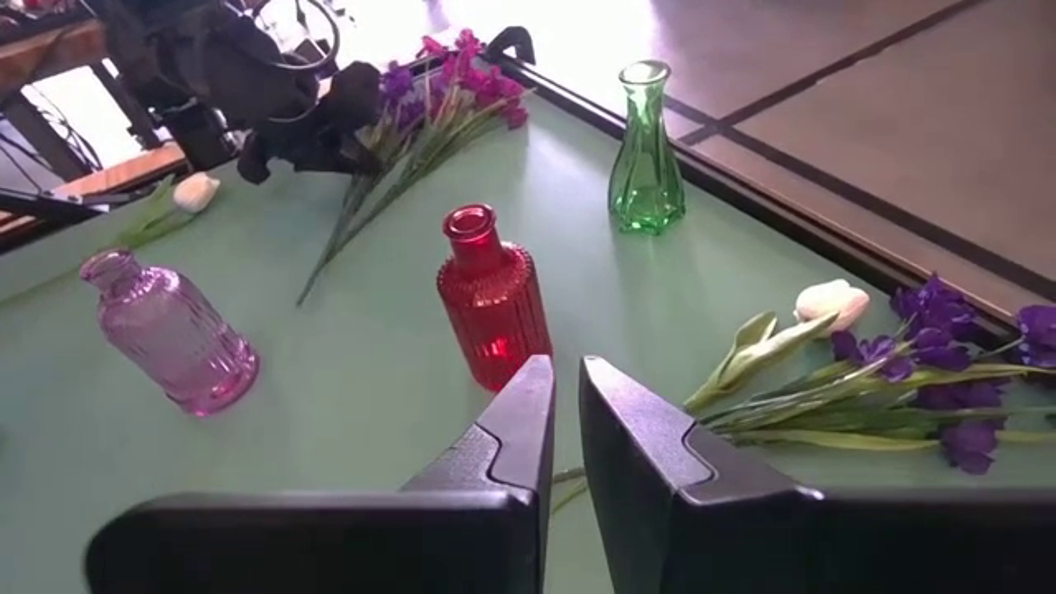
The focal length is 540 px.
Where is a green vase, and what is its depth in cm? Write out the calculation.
Location: (647, 192)
Edges: (646, 61), (646, 233)
Size in pixels = 233 - 61 = 172 px
Actual size ≈ 13.4 cm
Distance = focal length · actual size / size in pixels = 540 · 13.4 / 172 = 42.1 cm
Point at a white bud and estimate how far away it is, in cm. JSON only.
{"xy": [827, 297], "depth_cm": 34.0}
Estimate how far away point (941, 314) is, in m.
0.298
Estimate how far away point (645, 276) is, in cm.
41.5
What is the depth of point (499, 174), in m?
0.549
